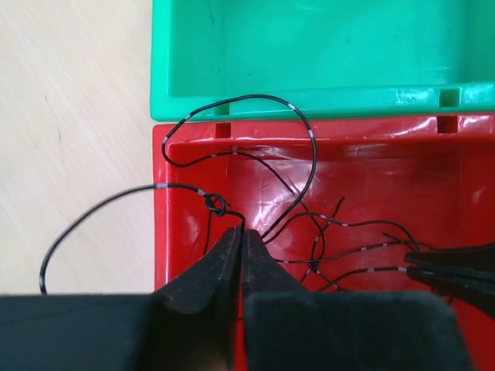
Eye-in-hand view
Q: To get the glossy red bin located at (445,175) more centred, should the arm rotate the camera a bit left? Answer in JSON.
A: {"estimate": "no"}
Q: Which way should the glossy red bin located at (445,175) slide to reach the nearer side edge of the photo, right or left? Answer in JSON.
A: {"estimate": "right"}
